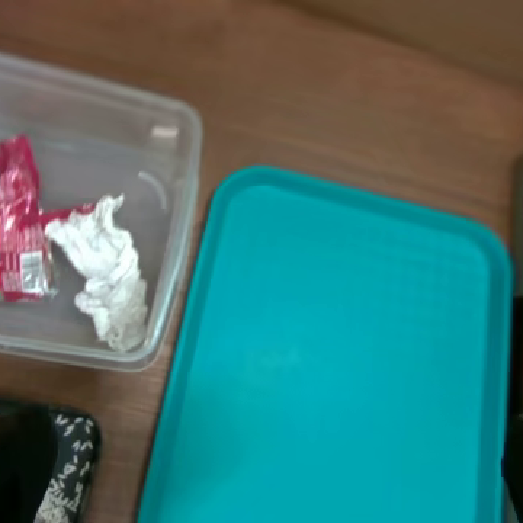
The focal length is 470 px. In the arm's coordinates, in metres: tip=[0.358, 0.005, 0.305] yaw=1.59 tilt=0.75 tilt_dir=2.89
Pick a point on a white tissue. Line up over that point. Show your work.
White tissue: pixel (95, 241)
Spot straight below the gripper: (188, 396)
Offset right in the image ≈ -0.082 m
Offset up in the image ≈ 0.120 m
Image right, in the arm's axes = (cos(yaw), sin(yaw)) = (cos(1.59), sin(1.59)) = (-0.019, 1.000)
Image up, in the arm's axes = (-sin(yaw), cos(yaw)) = (-1.000, -0.019)
Move = offset right × image right + offset up × image up = -0.082 × (-0.019, 1.000) + 0.120 × (-1.000, -0.019) = (-0.118, -0.084) m
Goal = tip + move = (0.358, 0.005) + (-0.118, -0.084) = (0.240, -0.079) m
Length of the move = √((-0.118)² + (-0.084)²) = 0.145 m
Lined up already (within 0.02 m)? 0.145 ≥ 0.02, so no
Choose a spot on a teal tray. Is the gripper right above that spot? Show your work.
Teal tray: pixel (333, 414)
Spot straight below the gripper: (188, 396)
Offset right in the image ≈ 0.124 m
Offset up in the image ≈ -0.015 m
Image right, in the arm's axes = (cos(yaw), sin(yaw)) = (cos(1.59), sin(1.59)) = (-0.019, 1.000)
Image up, in the arm's axes = (-sin(yaw), cos(yaw)) = (-1.000, -0.019)
Move = offset right × image right + offset up × image up = 0.124 × (-0.019, 1.000) + (-0.015) × (-1.000, -0.019) = (0.013, 0.124) m
Goal = tip + move = (0.358, 0.005) + (0.013, 0.124) = (0.371, 0.129) m
Length of the move = √(0.013² + 0.124²) = 0.125 m
Lined up (within 0.02 m)? 0.125 ≥ 0.02, so no
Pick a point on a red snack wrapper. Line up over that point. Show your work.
Red snack wrapper: pixel (5, 273)
Spot straight below the gripper: (188, 396)
Offset right in the image ≈ -0.144 m
Offset up in the image ≈ 0.090 m
Image right, in the arm's axes = (cos(yaw), sin(yaw)) = (cos(1.59), sin(1.59)) = (-0.019, 1.000)
Image up, in the arm's axes = (-sin(yaw), cos(yaw)) = (-1.000, -0.019)
Move = offset right × image right + offset up × image up = -0.144 × (-0.019, 1.000) + 0.090 × (-1.000, -0.019) = (-0.087, -0.146) m
Goal = tip + move = (0.358, 0.005) + (-0.087, -0.146) = (0.271, -0.141) m
Length of the move = √((-0.087)² + (-0.146)²) = 0.170 m
Lined up already (within 0.02 m)? 0.170 ≥ 0.02, so no
